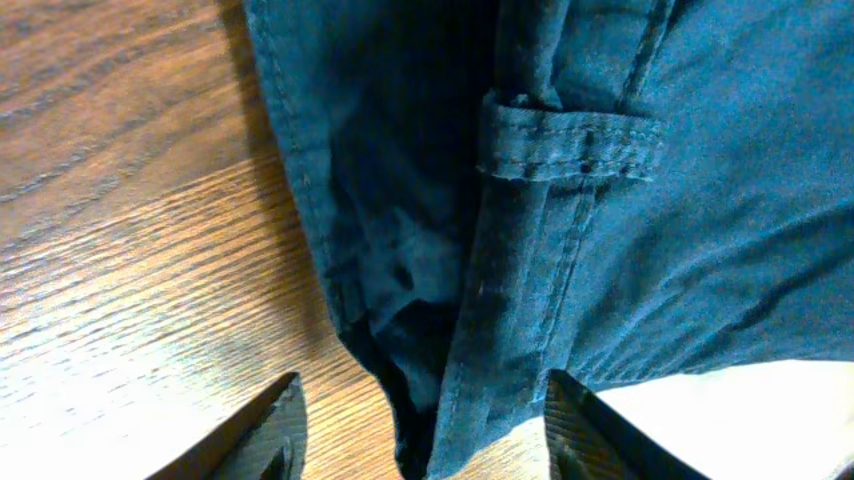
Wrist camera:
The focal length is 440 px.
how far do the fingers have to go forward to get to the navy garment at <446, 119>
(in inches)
1.0 inches

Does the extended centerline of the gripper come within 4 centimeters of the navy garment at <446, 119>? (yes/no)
no

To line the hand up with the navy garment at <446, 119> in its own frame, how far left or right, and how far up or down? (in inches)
right 0.2 inches, up 2.1 inches

